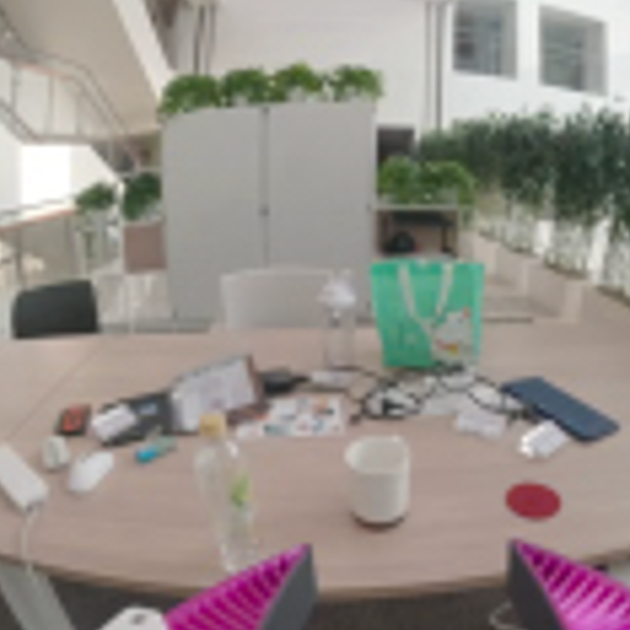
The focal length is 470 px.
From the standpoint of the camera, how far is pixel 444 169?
3355mm

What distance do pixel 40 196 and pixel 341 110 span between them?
11.207ft

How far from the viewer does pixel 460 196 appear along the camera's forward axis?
11.146ft

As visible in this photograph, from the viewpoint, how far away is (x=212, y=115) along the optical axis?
319.9 centimetres

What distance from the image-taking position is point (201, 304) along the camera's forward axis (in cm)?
361.4

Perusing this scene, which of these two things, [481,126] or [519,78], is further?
[519,78]

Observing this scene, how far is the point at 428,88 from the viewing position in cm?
822.6

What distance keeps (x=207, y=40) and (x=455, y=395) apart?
9357mm

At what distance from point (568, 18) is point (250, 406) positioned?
9.970 meters

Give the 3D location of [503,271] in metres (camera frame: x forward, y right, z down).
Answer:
(4.700, 1.965, -0.491)

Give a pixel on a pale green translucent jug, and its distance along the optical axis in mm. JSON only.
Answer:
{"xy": [228, 498], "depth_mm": 500}

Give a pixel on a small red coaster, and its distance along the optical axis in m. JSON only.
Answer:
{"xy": [530, 492], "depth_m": 0.647}

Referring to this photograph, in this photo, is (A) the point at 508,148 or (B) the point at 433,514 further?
(A) the point at 508,148

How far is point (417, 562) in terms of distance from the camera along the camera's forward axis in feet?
1.781

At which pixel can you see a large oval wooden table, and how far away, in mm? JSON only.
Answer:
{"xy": [137, 481], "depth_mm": 758}

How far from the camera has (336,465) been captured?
0.776 meters

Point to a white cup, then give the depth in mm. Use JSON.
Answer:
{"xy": [379, 476], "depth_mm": 582}

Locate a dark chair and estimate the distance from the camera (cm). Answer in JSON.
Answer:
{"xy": [56, 309], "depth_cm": 187.2}

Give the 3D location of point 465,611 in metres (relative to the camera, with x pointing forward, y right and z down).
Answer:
(1.204, 0.434, 0.922)

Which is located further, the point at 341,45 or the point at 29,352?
the point at 341,45

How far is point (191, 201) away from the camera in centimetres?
338.9

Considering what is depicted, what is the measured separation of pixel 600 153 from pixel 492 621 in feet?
11.210
